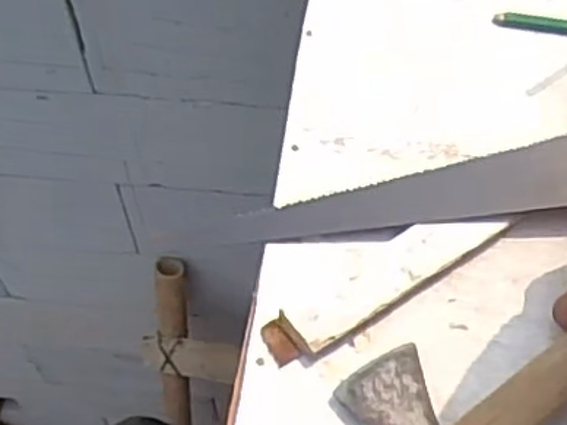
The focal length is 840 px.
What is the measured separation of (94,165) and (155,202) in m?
0.111

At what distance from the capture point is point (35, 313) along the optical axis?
1670mm

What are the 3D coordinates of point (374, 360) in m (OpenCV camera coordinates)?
(0.057, 0.092, 0.530)

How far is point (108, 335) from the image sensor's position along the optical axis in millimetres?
1708

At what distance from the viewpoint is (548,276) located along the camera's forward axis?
57.3 cm

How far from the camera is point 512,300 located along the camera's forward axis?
0.568 meters

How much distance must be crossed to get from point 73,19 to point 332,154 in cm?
48.8

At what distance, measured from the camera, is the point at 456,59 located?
69.9 cm

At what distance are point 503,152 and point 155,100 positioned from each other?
0.600 meters

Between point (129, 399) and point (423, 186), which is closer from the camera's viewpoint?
point (423, 186)

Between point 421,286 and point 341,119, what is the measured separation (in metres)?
0.165

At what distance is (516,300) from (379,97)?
20.3 cm

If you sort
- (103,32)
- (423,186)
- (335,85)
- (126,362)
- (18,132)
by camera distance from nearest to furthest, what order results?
(423,186)
(335,85)
(103,32)
(18,132)
(126,362)

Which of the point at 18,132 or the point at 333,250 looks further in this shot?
the point at 18,132

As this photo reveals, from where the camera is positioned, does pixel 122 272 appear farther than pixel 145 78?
Yes

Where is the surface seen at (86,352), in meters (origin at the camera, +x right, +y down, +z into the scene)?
(-0.411, 0.292, 1.783)

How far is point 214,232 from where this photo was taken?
1.341m

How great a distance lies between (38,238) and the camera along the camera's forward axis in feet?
4.737

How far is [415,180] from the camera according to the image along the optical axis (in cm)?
61.2

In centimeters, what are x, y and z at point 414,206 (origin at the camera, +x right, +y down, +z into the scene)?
(9.4, -0.4, 59.7)

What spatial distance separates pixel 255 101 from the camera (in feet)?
3.537

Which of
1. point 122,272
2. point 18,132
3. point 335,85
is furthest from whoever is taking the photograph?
point 122,272

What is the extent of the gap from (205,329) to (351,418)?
3.495 ft
